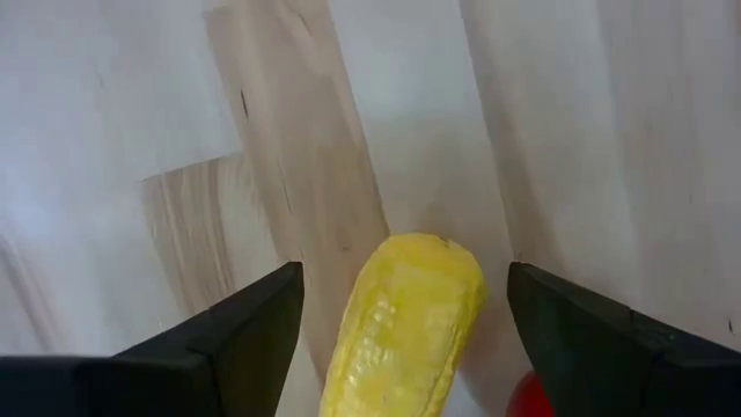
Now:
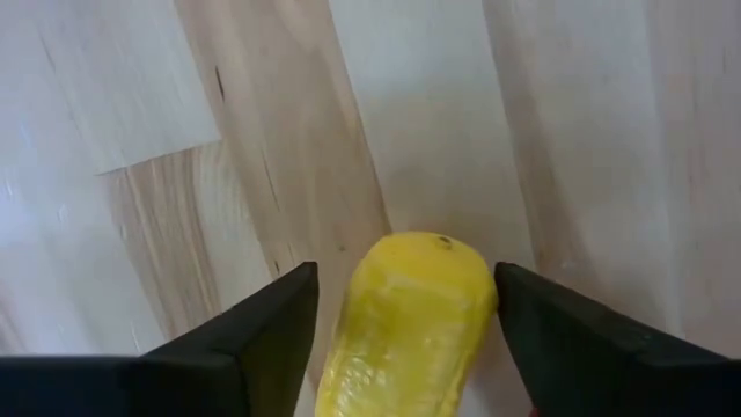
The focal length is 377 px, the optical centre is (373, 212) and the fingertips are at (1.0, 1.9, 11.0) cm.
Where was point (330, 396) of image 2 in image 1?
[341, 374]
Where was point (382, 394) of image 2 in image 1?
[388, 370]
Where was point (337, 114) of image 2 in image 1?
[344, 131]
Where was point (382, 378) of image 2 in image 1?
[389, 356]
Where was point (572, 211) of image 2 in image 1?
[547, 216]
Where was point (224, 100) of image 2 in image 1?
[247, 118]
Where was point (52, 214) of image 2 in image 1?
[91, 216]
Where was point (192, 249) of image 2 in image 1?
[214, 247]
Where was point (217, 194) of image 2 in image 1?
[238, 198]
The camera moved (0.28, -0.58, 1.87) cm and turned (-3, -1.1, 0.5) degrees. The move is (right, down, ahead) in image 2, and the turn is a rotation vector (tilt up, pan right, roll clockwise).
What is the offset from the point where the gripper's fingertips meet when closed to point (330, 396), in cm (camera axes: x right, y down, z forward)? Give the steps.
Same point in image 1: (341, 374)
Lens distortion: small
Without the rotation = (341, 374) rotated by (3, 1.1, -0.5) degrees = (350, 351)
Shift in y = 351 - 396 = -45 px
Pixels from centre = 351 - 212 = 139 px
Depth = (focal length * move down - pixels from centre * move ahead) / shift = (377 * (-0.58) - 139 * 1.87) / (-45) = (-218.66 - 259.93) / (-45) = -478.59 / (-45) = 10.6 cm
Right of the camera = (x - centre x) * depth / focal length = (330 - 373) * 10.6 / 377 = -1.2 cm
Down from the camera = (y - centre y) * depth / focal length = (396 - 212) * 10.6 / 377 = 5.2 cm
Offset = (right, down, depth) - fingertips = (-1.2, 5.2, 10.6) - (1.0, 1.9, 11.0) = (-2.2, 3.3, -0.4) cm
Is that point where the fingertips would close? no
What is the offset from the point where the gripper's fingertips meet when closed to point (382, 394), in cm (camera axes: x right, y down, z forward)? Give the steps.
Same point in image 1: (388, 370)
Lens distortion: small
Without the rotation = (388, 370) rotated by (3, 1.1, -0.5) degrees = (396, 347)
Shift in y = 347 - 394 = -47 px
Pixels from centre = 347 - 212 = 135 px
Depth = (focal length * move down - pixels from centre * move ahead) / shift = (377 * (-0.58) - 135 * 1.87) / (-47) = (-218.66 - 252.45) / (-47) = -471.11 / (-47) = 10.0 cm
Right of the camera = (x - centre x) * depth / focal length = (382 - 373) * 10.0 / 377 = 0.2 cm
Down from the camera = (y - centre y) * depth / focal length = (394 - 212) * 10.0 / 377 = 4.8 cm
Offset = (right, down, depth) - fingertips = (0.2, 4.8, 10.0) - (1.0, 1.9, 11.0) = (-0.8, 2.9, -1.0) cm
Is that point where the fingertips would close? no
